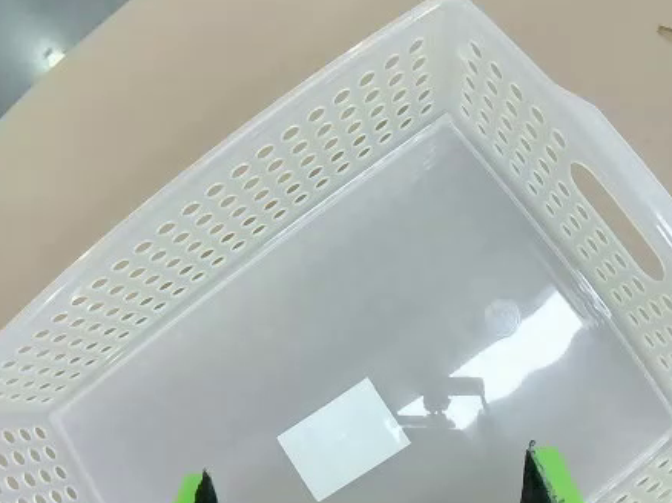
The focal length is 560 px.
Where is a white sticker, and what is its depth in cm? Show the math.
Position in the image: (352, 434)
Edge pixels: (296, 470), (389, 410)
Span in pixels = √((389 − 296)² + (470 − 410)²) = 111 px
Real span ≈ 5.0 cm
Depth = focal length × real span ÷ span in pixels = 560 × 5.0 ÷ 111 = 25.2 cm
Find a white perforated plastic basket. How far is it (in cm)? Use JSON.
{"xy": [392, 235], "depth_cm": 25.1}
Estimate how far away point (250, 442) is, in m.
0.25
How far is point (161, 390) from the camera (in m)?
0.26
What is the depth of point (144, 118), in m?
0.28
